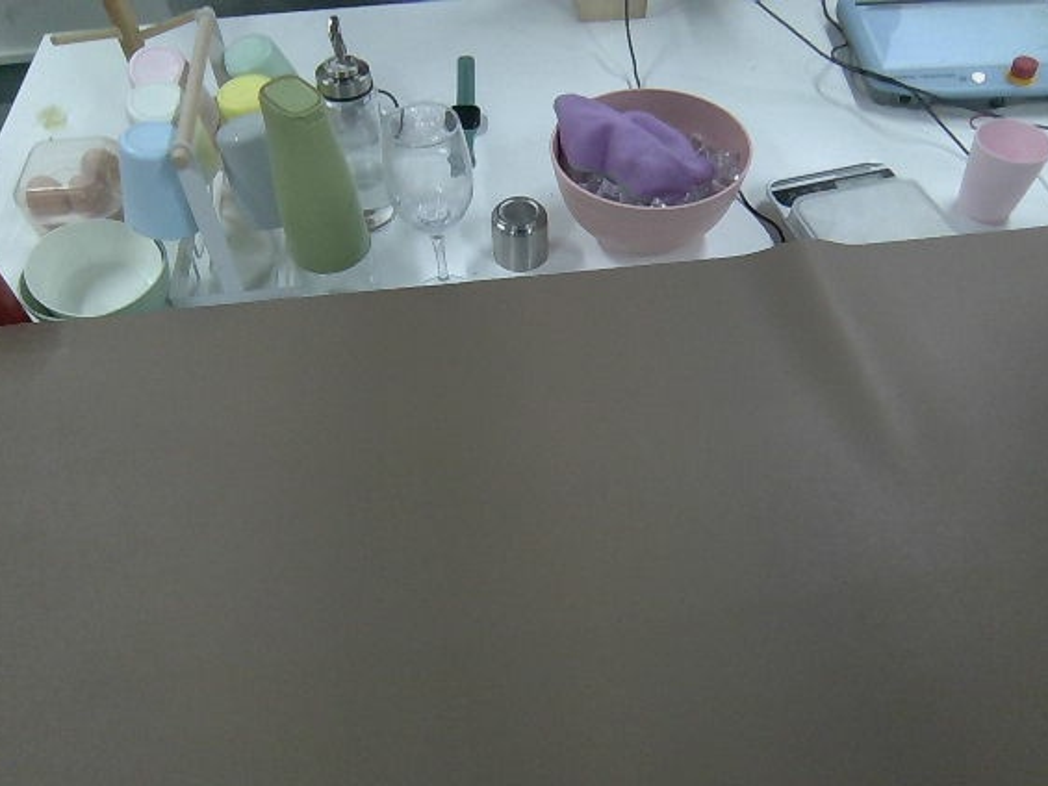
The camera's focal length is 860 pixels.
Q: If you slide a sheet of paper up over the printed photo from its bottom edge, which of the green bottle at (x=318, y=202) or the tablet gets hidden first?
A: The green bottle
Q: To hold on to the tablet for as long as possible while panning, which way should the camera go, left or right?
A: Right
Q: Claim one: the tablet sits left of the green bottle at (x=318, y=202). Claim two: the tablet sits right of the green bottle at (x=318, y=202). Which claim is false, the second claim or the first claim?
A: The first claim
Q: If both were the same real size, which would look smaller in the photo: the tablet or the green bottle at (x=318, y=202)?
A: The tablet
Q: If the green bottle at (x=318, y=202) and the tablet swapped places, would the green bottle at (x=318, y=202) end up farther from the camera than it is now?
A: Yes
Q: Which way, right or left, should the robot turn its wrist to bring the green bottle at (x=318, y=202) to the middle of the picture?
A: Left
